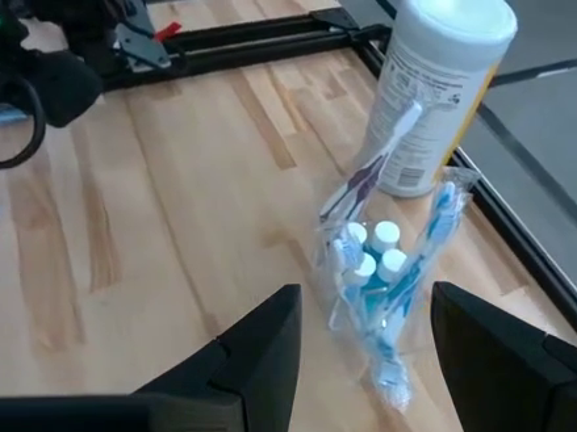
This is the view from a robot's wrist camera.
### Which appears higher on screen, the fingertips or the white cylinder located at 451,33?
The white cylinder located at 451,33.

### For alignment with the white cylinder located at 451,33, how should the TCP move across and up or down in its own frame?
Right 8.7 centimeters and up 8.7 centimeters.

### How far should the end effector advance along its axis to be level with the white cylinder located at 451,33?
29.7 centimeters.

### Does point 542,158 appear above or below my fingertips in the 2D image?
Above.

